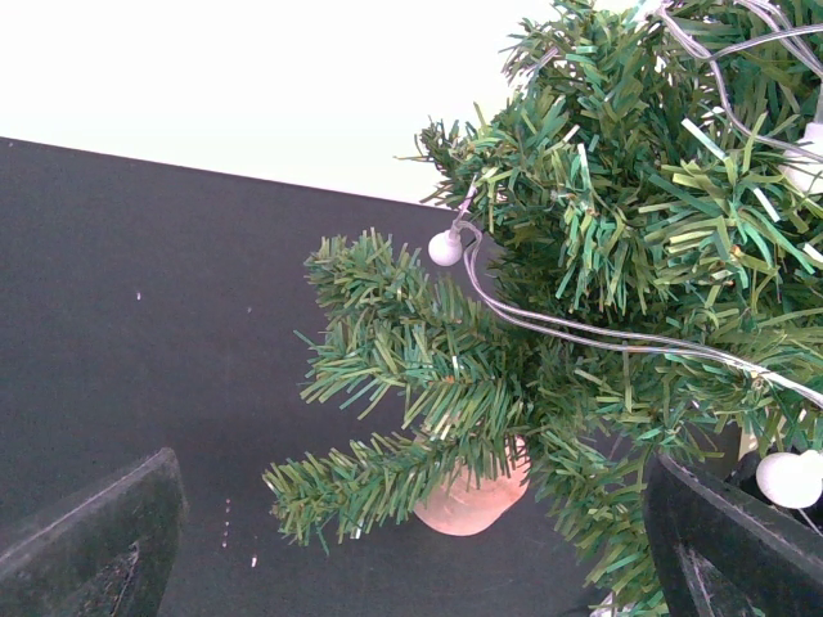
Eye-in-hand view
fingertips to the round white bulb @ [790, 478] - 12.2 cm.
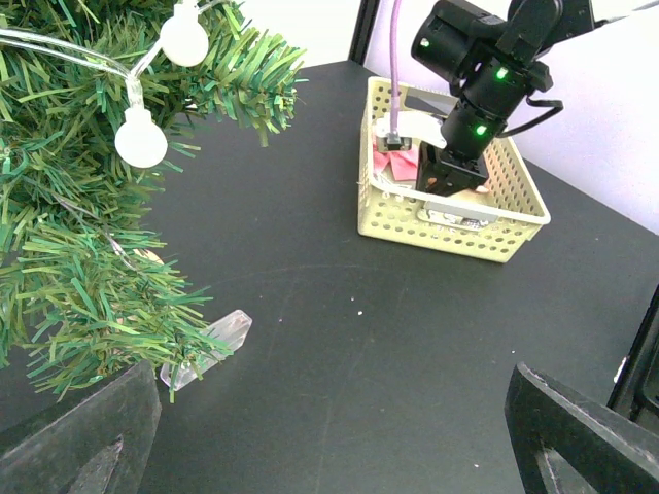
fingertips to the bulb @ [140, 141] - 10.0 cm.
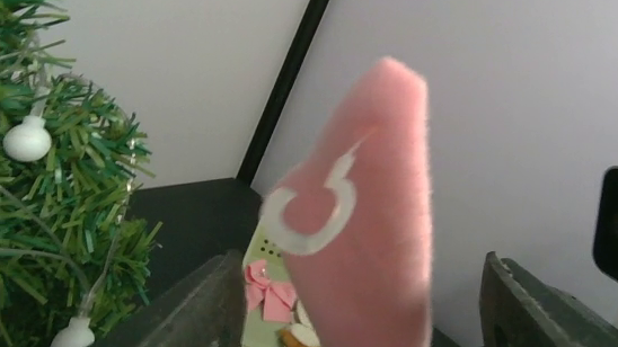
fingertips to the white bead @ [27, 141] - 15.8 cm.
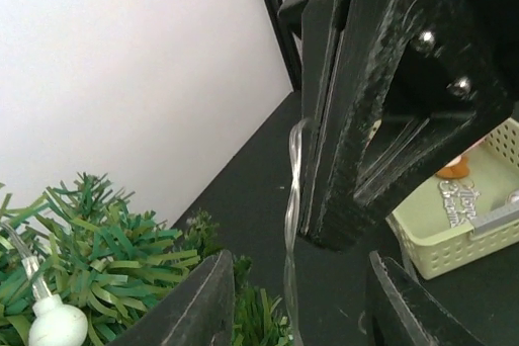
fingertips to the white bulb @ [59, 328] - 7.5 cm.
